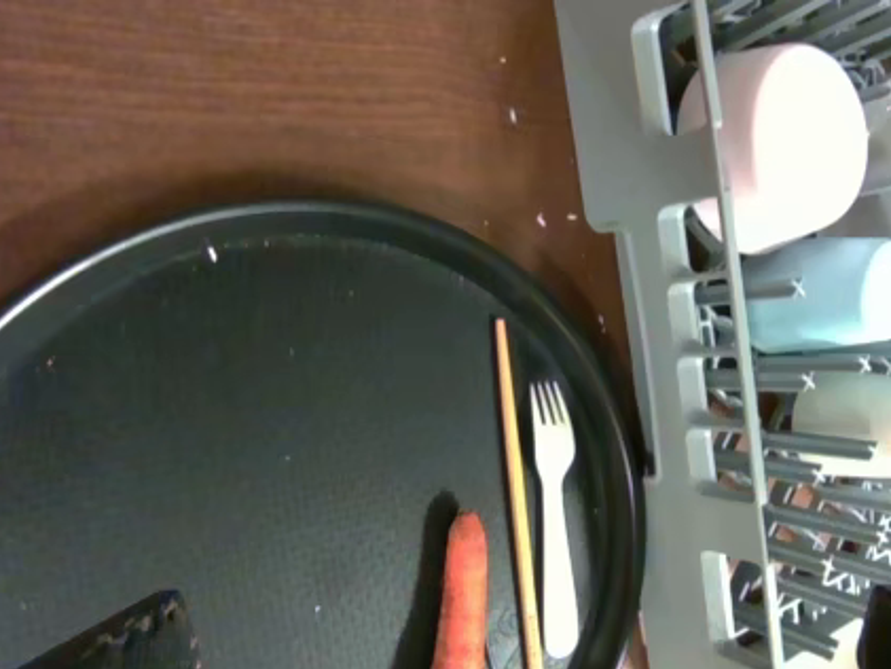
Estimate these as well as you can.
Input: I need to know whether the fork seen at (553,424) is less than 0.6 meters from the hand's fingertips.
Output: Yes.
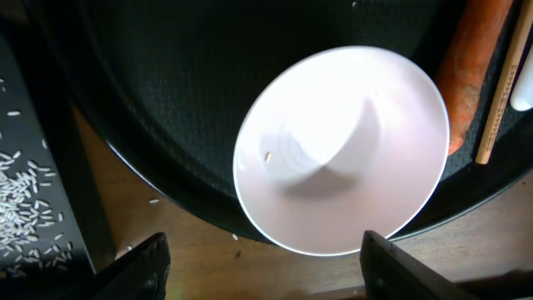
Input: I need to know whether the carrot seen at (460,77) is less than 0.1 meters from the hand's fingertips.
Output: No.
